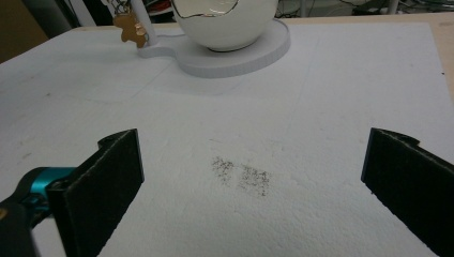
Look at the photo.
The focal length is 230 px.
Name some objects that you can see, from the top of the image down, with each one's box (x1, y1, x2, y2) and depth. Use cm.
1. white ceramic bowl: [171, 0, 278, 51]; 26.4 cm
2. grey round stand: [138, 19, 290, 78]; 31.7 cm

